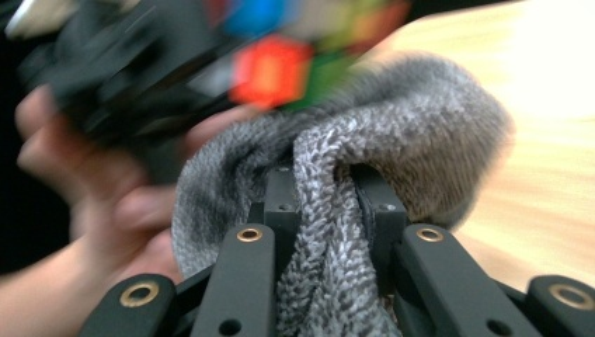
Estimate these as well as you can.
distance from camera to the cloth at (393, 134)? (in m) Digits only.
0.086

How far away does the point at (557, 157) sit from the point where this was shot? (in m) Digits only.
0.205

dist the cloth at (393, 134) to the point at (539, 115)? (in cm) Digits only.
23.1

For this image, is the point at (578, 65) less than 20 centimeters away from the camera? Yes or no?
No

